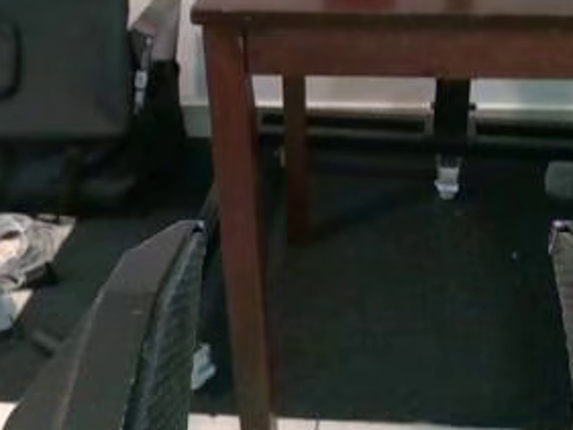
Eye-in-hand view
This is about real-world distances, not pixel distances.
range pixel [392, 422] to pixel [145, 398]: 110 centimetres.
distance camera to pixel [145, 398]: 8 centimetres.
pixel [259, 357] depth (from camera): 92 centimetres.
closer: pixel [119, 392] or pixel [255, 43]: Pixel [119, 392].
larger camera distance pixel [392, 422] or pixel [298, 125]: Pixel [298, 125].
